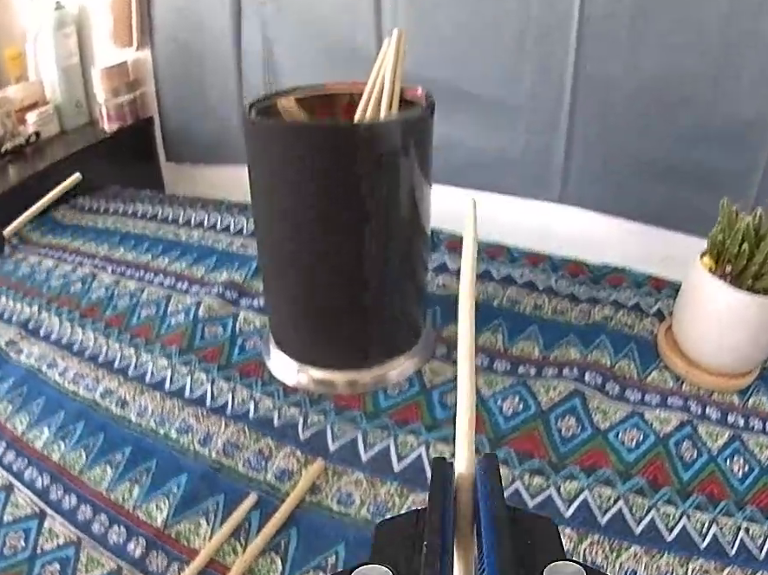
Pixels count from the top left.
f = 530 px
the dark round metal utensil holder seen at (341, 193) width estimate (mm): 98
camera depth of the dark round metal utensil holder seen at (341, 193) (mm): 253
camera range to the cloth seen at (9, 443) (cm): 26
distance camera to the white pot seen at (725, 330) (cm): 31
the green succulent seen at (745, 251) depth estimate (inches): 12
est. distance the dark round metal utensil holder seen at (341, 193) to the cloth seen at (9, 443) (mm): 276
